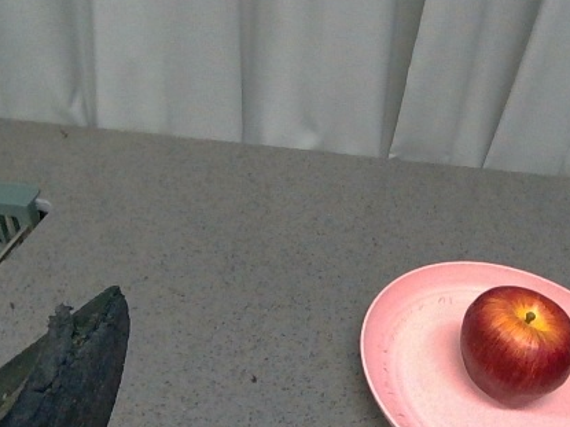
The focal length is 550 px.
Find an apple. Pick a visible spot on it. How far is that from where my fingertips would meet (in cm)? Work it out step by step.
Where the fingertips would meet: at (356, 306), depth ≈ 10.2 cm
Apple: at (517, 335), depth ≈ 38.0 cm
Ahead = object depth - fingertip depth = 38.0 - 10.2 = 27.8 cm
Right of the fingertips ≈ 14.0 cm
Down from the fingertips ≈ 7.1 cm
Total distance = √(ahead² + right² + down²) = √(27.8² + 14.0² + 7.1²) = 31.9 cm
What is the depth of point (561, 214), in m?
0.65
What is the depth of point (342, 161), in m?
0.73
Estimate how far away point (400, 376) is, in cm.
42.8
